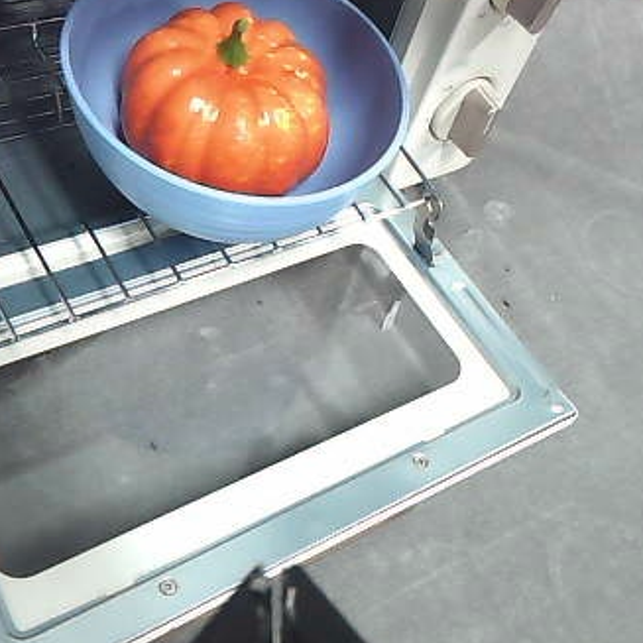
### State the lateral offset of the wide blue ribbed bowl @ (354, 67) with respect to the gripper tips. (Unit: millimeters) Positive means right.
+32

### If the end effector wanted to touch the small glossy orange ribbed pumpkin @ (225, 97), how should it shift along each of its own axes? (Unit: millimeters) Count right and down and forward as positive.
-21, -54, +241

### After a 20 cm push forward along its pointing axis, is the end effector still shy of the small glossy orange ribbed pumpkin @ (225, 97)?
yes

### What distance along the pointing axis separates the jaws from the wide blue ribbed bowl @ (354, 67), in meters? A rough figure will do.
0.30

